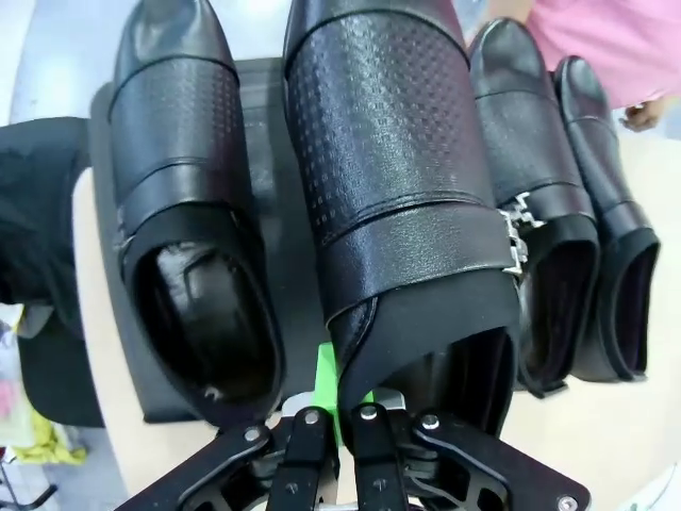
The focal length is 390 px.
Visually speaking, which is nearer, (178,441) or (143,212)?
(143,212)

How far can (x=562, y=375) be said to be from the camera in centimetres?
22.1

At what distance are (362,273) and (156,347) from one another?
0.131 m

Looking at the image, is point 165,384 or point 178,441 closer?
point 165,384

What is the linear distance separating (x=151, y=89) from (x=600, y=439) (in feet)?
2.013

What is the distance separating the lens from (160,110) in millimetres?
172

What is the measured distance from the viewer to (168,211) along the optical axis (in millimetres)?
159

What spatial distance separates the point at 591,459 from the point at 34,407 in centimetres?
116.8

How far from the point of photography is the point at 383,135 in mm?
112

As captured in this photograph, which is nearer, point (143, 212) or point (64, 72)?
point (143, 212)

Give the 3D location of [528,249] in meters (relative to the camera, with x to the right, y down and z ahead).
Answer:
(0.106, -0.007, 0.204)

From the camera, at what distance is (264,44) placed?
1.180 metres

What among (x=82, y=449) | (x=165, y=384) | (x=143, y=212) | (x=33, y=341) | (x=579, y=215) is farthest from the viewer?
(x=82, y=449)

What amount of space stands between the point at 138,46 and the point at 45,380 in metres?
0.909

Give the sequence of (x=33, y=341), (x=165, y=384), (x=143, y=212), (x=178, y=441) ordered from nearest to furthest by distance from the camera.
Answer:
(x=143, y=212) → (x=165, y=384) → (x=178, y=441) → (x=33, y=341)

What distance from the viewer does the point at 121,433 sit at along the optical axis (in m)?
0.309

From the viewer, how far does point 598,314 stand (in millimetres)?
228

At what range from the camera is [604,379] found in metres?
0.245

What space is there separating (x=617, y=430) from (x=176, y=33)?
659mm

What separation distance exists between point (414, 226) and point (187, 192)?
4.25 inches

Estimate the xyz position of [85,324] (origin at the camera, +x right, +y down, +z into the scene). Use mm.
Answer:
(-245, 59, 309)

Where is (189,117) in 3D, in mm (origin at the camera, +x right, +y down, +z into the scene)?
(-76, -72, 174)

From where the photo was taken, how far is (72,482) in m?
1.065
